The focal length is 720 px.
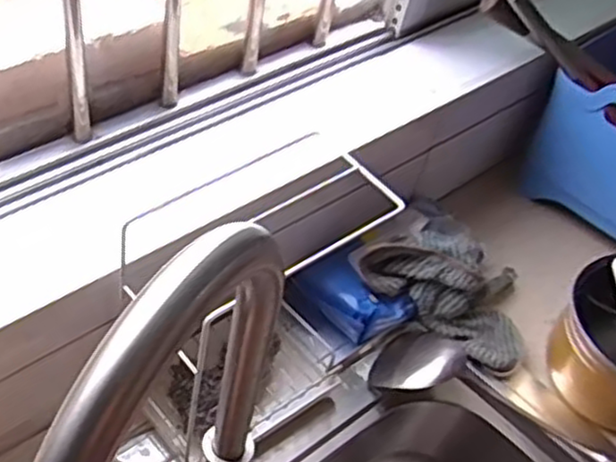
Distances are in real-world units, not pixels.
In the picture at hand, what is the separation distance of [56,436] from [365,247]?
1.986 ft

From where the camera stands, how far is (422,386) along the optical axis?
2.551 feet

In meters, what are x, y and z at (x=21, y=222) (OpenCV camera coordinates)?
(-0.256, -0.008, 0.619)

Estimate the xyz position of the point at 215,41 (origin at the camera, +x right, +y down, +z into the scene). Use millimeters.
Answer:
(-107, -202, 827)

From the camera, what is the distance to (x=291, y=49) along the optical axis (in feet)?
2.977

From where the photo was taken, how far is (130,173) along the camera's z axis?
2.214 feet

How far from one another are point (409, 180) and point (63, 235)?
1.558ft

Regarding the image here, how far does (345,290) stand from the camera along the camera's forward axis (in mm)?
821

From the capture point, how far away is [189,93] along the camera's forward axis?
80.5cm

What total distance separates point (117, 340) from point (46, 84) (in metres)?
0.488

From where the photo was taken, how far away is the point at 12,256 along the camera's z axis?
1.946ft

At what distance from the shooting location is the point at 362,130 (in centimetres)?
76.6

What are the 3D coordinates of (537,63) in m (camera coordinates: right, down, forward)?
(0.261, -0.188, 0.943)

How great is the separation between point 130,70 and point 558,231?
2.015 feet

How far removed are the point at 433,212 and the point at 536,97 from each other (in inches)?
7.58

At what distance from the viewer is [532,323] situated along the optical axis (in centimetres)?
86.5

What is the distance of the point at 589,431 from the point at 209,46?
1.911ft

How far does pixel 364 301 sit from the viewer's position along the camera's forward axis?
817 millimetres
